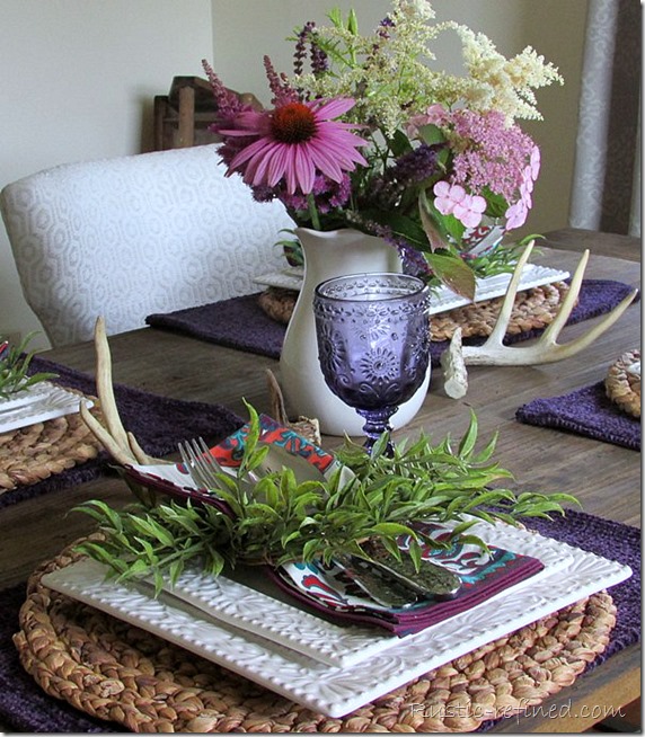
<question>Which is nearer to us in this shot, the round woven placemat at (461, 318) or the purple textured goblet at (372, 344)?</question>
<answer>purple textured goblet</answer>
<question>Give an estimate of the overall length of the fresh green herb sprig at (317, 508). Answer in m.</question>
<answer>0.4</answer>
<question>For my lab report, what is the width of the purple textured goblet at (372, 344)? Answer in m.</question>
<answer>0.1</answer>
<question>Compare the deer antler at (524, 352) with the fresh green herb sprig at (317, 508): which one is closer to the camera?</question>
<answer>fresh green herb sprig</answer>
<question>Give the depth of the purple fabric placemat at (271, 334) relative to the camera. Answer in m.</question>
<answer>2.0</answer>
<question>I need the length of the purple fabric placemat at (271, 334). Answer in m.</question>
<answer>0.5</answer>
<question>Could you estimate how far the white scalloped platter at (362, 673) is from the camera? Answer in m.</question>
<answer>1.2</answer>
